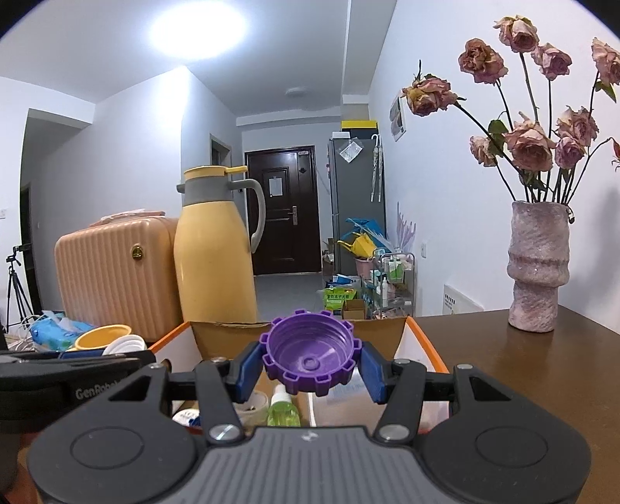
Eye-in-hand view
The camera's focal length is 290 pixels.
The depth gap between the spot at (x=336, y=375) and the farther vase at (x=538, y=268) is 26.2 cm.
From the lens, the spot at (x=157, y=332) is about 46.3 cm away.
Out of the purple notched cap at (x=310, y=359) and the green spray bottle at (x=283, y=407), the one further from the camera is the green spray bottle.
The spot at (x=474, y=449) and the brown wooden table at (x=522, y=372) differ in depth, and the closer of them is the spot at (x=474, y=449).
The distance from the camera to the spot at (x=338, y=112) is 398.2 cm.
The distance from the camera to the spot at (x=202, y=402) comes out to 6.9 cm.
